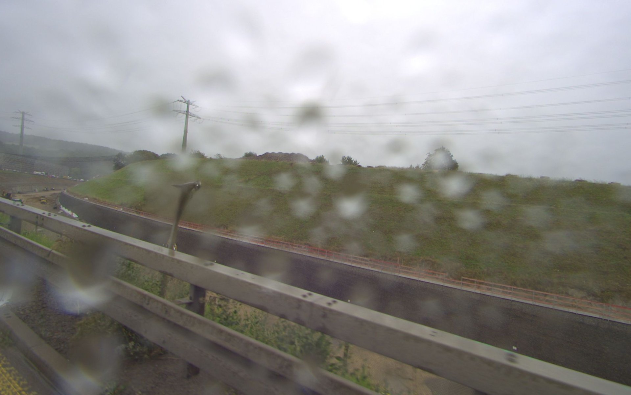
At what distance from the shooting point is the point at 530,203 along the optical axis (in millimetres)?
50563

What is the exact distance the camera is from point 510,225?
45304 mm

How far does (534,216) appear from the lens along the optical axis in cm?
4553

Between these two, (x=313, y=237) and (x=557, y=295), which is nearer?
(x=557, y=295)

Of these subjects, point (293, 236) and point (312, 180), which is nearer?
point (293, 236)

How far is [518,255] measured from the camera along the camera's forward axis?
40200 mm

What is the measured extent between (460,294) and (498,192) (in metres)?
26.1

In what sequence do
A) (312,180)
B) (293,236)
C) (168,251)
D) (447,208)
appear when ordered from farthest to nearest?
(312,180) > (293,236) > (447,208) > (168,251)

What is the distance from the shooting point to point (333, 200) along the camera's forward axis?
64452mm

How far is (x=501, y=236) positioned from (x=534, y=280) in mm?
8606

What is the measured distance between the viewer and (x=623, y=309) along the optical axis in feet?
106

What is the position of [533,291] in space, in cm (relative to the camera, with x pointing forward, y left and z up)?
(3589, -2397, -906)

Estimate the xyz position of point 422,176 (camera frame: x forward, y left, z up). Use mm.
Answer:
(66195, -21473, 5865)

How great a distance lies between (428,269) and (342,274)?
1151 centimetres

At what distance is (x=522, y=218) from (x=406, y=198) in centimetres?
1793

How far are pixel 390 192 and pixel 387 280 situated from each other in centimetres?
2603

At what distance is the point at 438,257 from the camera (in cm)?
4335

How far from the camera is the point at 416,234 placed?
4862 centimetres

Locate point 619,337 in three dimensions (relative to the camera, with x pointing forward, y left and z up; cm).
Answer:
(2941, -2746, -1146)

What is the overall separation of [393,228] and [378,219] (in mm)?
4142

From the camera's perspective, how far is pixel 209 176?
3.36 m

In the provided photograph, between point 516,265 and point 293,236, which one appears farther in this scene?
point 293,236

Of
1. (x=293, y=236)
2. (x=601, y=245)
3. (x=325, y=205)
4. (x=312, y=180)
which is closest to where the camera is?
(x=601, y=245)
